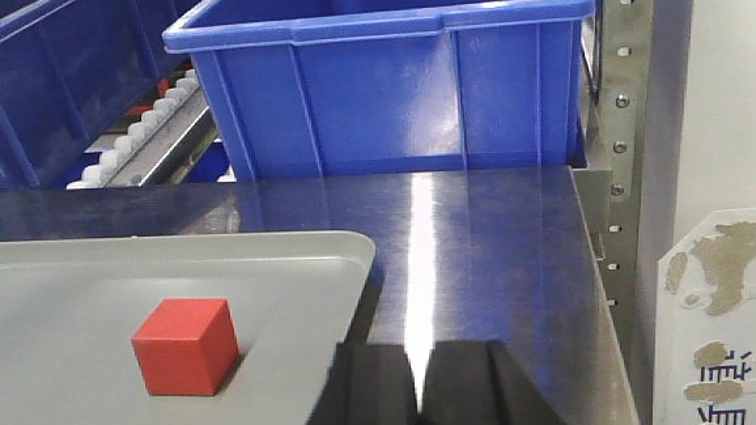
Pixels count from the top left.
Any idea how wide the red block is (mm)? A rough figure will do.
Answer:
51
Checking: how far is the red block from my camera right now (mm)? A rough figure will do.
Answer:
313
